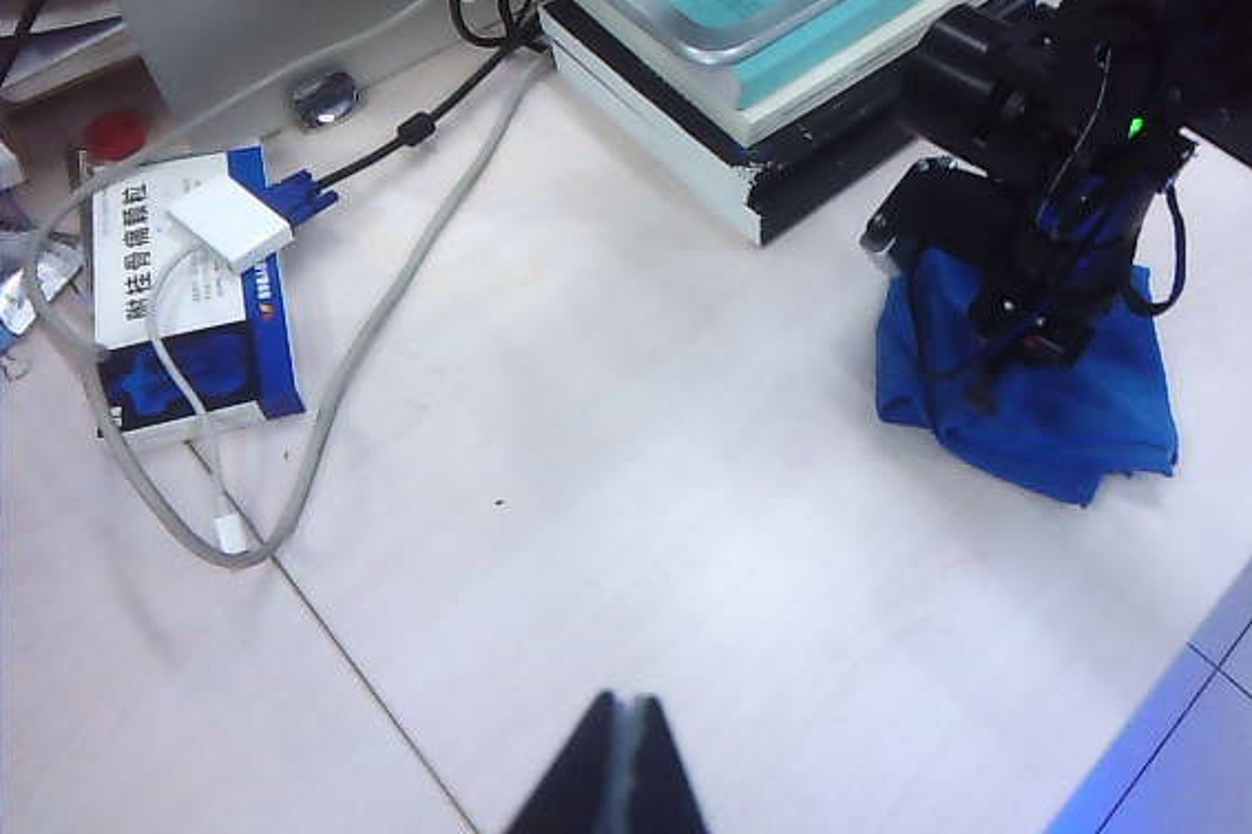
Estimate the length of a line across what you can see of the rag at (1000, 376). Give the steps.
Actual span ≈ 16.8 cm
Endpoints: (873, 340), (1176, 426)
Span in pixels = sqrt((1176 - 873)^2 + (426 - 340)^2) = 315 px
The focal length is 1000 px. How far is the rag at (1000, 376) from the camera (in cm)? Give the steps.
Distance = focal length * actual span / span in pixels = 1000 * 16.8 / 315 = 53.3 cm
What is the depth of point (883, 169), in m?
0.689
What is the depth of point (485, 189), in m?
0.656
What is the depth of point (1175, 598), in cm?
52.2
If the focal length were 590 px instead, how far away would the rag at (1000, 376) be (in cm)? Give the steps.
Distance = focal length * actual span / span in pixels = 590 * 16.8 / 315 = 31.5 cm
